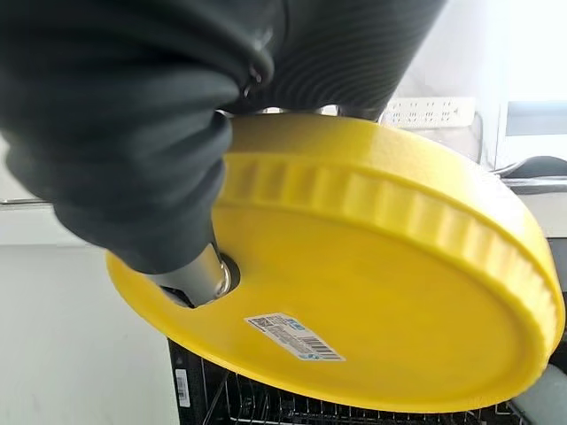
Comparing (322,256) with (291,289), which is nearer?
(322,256)

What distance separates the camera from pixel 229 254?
0.372 ft

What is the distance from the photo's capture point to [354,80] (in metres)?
0.07

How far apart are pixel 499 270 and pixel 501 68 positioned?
2.931ft

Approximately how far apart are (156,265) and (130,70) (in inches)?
1.65

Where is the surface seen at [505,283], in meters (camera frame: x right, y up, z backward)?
(0.066, -0.016, -0.078)

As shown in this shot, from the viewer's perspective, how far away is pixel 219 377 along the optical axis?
1.184 feet

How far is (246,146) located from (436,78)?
2.761ft

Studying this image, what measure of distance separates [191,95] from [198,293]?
5.8 centimetres

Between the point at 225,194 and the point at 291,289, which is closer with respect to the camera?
the point at 225,194

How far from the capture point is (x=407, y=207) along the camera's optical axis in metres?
0.07

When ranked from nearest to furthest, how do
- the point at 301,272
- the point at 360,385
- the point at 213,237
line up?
the point at 213,237 < the point at 301,272 < the point at 360,385

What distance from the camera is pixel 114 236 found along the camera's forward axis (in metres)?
0.06

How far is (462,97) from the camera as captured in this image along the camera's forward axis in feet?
2.33

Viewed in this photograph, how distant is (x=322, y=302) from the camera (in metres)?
0.13

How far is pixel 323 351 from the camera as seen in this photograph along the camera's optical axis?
170 millimetres

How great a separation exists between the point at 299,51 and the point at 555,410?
45.4cm

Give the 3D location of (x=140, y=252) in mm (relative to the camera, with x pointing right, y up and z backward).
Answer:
(-29, -6, -62)

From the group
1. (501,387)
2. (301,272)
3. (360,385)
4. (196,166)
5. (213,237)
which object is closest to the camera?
(196,166)

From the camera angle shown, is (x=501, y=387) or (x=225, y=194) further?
(x=501, y=387)

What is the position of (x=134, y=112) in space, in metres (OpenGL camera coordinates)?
(-0.021, 0.017, -0.042)

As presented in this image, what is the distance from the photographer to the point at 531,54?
0.68 m

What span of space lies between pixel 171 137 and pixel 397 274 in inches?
3.20
